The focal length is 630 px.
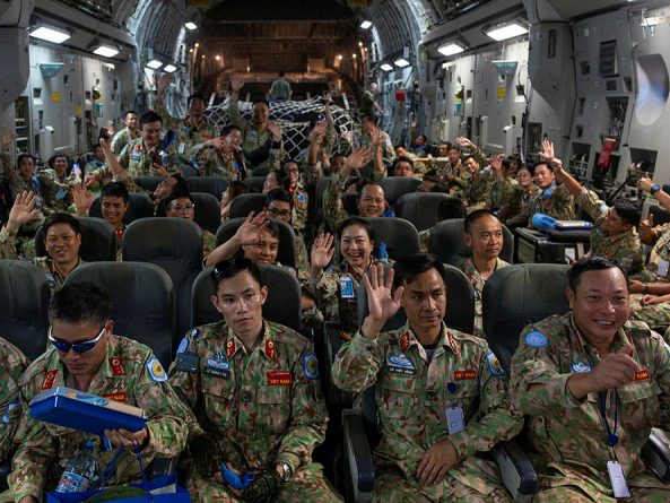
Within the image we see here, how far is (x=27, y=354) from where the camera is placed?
3.29m

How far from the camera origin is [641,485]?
2.83 m

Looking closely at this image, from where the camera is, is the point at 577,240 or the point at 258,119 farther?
the point at 258,119

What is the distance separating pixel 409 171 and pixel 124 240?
5159 mm

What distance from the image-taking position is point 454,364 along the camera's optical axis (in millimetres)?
3024

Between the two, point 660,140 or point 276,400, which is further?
point 660,140

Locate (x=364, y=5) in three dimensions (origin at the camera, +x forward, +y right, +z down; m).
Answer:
(18.03, 0.82, -6.97)

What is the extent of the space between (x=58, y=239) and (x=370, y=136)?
5097 mm

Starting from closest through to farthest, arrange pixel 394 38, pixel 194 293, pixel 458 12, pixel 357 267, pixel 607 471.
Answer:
1. pixel 607 471
2. pixel 194 293
3. pixel 357 267
4. pixel 458 12
5. pixel 394 38

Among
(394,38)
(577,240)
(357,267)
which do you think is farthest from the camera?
(394,38)

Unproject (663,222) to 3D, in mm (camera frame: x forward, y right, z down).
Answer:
(7130, 3571, -320)

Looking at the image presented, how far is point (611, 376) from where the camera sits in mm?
2381

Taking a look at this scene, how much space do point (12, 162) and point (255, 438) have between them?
8.57 m

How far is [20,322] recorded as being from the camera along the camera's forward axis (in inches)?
131

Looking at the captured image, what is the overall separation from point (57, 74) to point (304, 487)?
11.1 metres

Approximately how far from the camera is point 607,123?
877 centimetres

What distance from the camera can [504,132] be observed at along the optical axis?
11889mm

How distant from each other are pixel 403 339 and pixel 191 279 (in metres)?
2.20

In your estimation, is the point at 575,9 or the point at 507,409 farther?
the point at 575,9

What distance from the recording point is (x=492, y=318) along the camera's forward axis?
3.42 m

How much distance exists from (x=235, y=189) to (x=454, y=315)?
13.6 ft

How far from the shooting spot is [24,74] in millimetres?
9268

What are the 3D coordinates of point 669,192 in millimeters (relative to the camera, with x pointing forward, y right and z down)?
(7017, 3573, -629)
